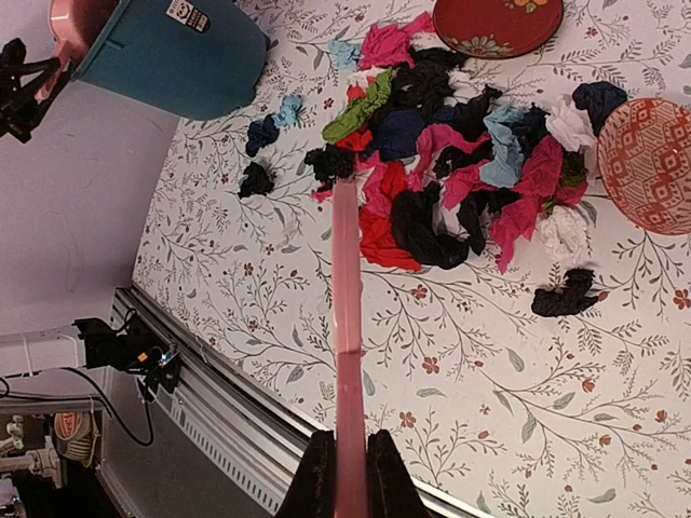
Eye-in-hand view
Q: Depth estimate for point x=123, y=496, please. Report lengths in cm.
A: 64.8 centimetres.
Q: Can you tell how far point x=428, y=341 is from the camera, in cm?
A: 35.0 centimetres.
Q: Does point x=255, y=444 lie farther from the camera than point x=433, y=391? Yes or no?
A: Yes.
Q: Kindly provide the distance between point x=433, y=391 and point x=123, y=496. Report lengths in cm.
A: 83.2 centimetres.
